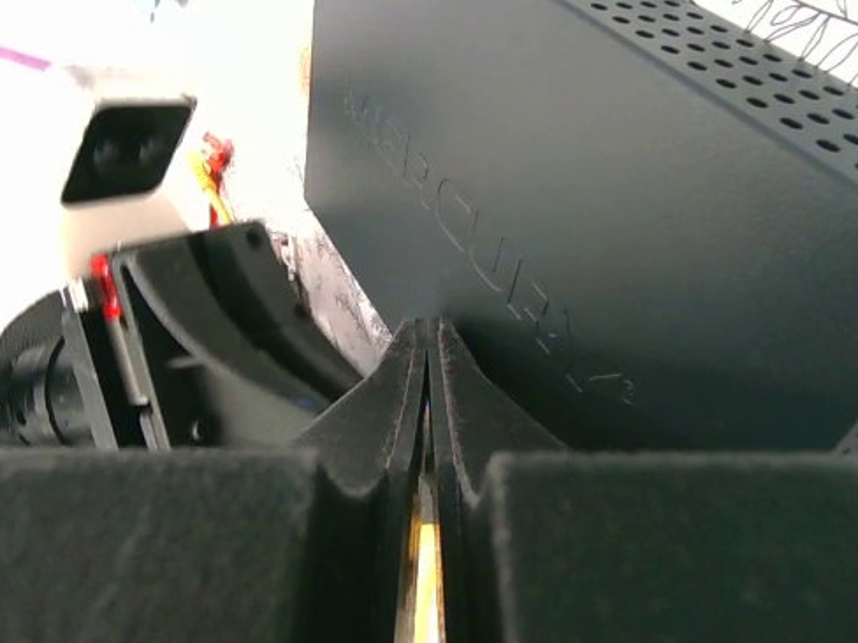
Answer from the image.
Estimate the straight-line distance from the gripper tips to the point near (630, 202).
Approximately 2.5 in.

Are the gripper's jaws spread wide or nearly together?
The jaws are nearly together, with only a narrow gap between them.

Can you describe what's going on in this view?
Dark gripper jaws fill the bottom of the view, pointing at a large dark grey panel with faint scratched markings and rows of holes along one edge. To the left is a black mechanical-looking device with a red detail, against a very bright, washed-out background. Something yellow shows through the gap between the jaws.

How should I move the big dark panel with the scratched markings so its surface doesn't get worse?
Lift it, don't drag it.

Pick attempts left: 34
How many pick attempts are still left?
34 pick attempts

